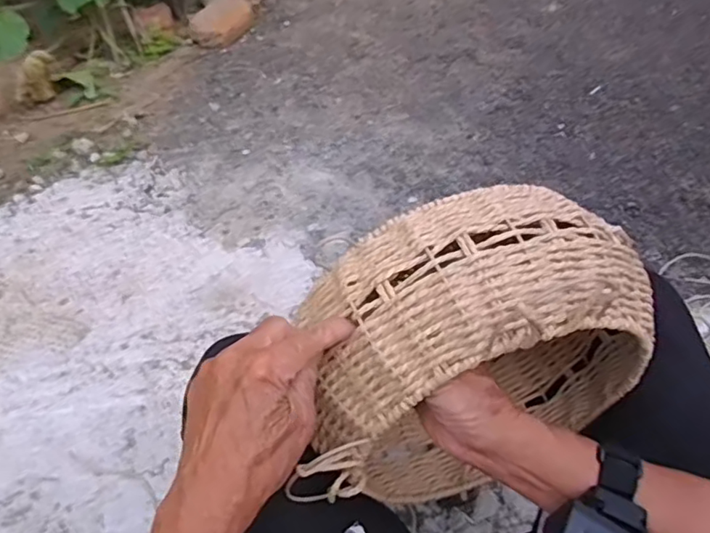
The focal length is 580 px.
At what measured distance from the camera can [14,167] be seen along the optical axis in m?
1.440

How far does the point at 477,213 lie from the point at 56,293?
105.3 cm

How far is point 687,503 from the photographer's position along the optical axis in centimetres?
35.5

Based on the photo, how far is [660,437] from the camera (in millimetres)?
514

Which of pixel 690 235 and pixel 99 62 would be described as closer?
pixel 690 235

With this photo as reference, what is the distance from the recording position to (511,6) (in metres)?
1.824

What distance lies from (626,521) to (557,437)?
0.059 metres

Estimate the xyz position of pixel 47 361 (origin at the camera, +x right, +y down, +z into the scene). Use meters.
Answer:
(-0.571, 0.176, 1.076)

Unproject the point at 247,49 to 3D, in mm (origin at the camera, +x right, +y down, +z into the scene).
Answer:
(-316, -637, 1698)

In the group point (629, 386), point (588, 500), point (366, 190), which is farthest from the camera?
point (366, 190)

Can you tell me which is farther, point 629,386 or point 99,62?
point 99,62

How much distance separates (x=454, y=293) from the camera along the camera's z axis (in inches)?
14.17

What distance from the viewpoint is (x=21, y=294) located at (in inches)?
46.82

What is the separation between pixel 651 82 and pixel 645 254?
628 millimetres

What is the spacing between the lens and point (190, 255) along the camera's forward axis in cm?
121.9

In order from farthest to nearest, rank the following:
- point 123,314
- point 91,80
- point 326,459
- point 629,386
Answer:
point 91,80 > point 123,314 > point 629,386 > point 326,459

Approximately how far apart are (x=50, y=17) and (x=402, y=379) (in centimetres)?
195.1

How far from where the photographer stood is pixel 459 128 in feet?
4.801

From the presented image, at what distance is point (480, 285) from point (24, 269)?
1.170 metres

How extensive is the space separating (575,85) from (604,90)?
3.00 inches

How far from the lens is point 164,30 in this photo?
1.717m

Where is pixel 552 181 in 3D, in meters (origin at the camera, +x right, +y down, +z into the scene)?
(0.449, -0.192, 1.316)
